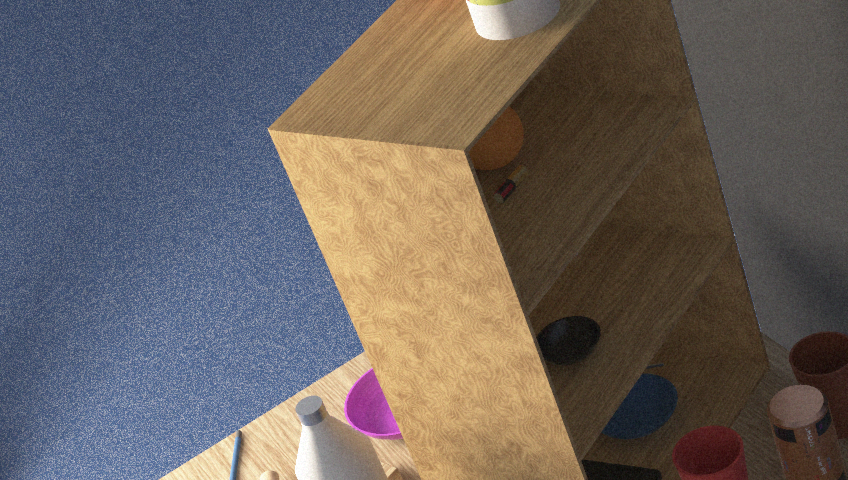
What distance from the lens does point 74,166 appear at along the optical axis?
5.130 metres

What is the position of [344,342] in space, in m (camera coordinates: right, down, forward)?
(-0.181, 0.233, 4.030)

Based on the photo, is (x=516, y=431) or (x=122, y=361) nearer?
(x=516, y=431)

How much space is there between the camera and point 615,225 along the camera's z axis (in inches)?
83.75

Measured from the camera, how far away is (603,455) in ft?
6.918

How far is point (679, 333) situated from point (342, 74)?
632mm

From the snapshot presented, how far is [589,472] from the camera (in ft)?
6.827

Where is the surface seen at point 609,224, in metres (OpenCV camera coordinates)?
(0.223, -0.019, 2.133)

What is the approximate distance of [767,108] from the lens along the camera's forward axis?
2.393 m

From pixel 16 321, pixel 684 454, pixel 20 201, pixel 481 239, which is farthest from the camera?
pixel 20 201

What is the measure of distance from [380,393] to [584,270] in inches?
15.25

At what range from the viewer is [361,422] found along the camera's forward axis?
228.0 centimetres

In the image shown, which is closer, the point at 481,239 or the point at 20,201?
the point at 481,239

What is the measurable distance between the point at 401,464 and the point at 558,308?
1.083 ft

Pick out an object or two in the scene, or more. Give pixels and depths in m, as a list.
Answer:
- bowl [643, 408]: 2.146 m
- can [805, 434]: 1.887 m

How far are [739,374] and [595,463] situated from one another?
21.4 cm

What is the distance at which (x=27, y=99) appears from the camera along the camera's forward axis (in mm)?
5592

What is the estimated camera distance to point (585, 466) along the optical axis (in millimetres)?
2091
